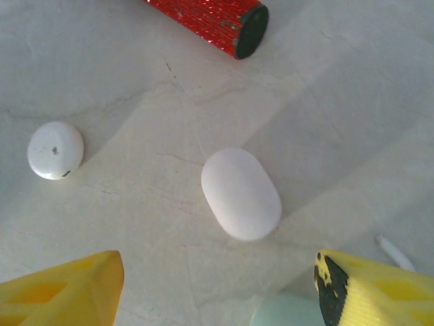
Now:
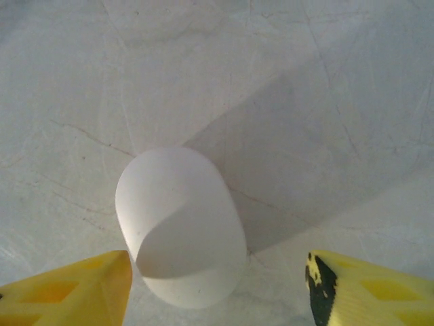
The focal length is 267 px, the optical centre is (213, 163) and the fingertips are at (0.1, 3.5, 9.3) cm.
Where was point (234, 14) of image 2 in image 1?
[254, 77]
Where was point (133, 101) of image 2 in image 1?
[202, 134]
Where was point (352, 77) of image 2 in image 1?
[331, 96]
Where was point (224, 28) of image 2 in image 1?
[249, 85]
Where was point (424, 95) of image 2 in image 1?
[378, 98]
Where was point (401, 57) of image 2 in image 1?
[358, 79]
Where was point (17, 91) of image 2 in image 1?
[137, 140]
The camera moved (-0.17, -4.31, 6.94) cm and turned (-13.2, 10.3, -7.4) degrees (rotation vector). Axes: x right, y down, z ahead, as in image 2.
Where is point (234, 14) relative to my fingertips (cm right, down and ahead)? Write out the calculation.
Same point in image 1: (254, 77)
Lens distortion: small
With the camera's turn undone = (254, 77) rotated by (13.2, -10.3, 7.4) degrees = (223, 8)
Disparity in x = 223 - 234 = -11 px
Pixels from centre = 223 - 213 = 10 px
Depth = (focal length * move right - pixels from centre * move ahead) / disparity = (267 * (-0.17) - 10 * 6.94) / (-11) = (-45.39 - 69.4) / (-11) = -114.79 / (-11) = 10.4 cm
Right of the camera = (x - centre x) * depth / focal length = (234 - 213) * 10.4 / 267 = 0.8 cm
Down from the camera = (y - centre y) * depth / focal length = (14 - 163) * 10.4 / 267 = -5.8 cm
Offset = (right, down, depth) - fingertips = (0.8, -5.8, 10.4) - (0.1, 3.5, 9.3) = (0.7, -9.3, 1.1) cm
Between the fingers? no
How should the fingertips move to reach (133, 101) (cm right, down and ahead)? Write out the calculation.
Same point in image 1: (202, 134)
Lens distortion: small
With the camera's turn undone = (202, 134) rotated by (13.2, -10.3, 7.4) degrees = (159, 63)
Disparity in y = 63 - 101 = -38 px
Pixels from centre = 63 - 163 = -100 px
Depth = (focal length * move down - pixels from centre * move ahead) / disparity = (267 * (-4.31) - (-100) * 6.94) / (-38) = (-1150.77 - (-694)) / (-38) = -456.77 / (-38) = 12.0 cm
Right of the camera = (x - centre x) * depth / focal length = (133 - 213) * 12.0 / 267 = -3.6 cm
Down from the camera = (y - centre y) * depth / focal length = (101 - 163) * 12.0 / 267 = -2.8 cm
Offset = (right, down, depth) - fingertips = (-3.6, -2.8, 12.0) - (0.1, 3.5, 9.3) = (-3.7, -6.3, 2.7) cm
Between the fingers? no
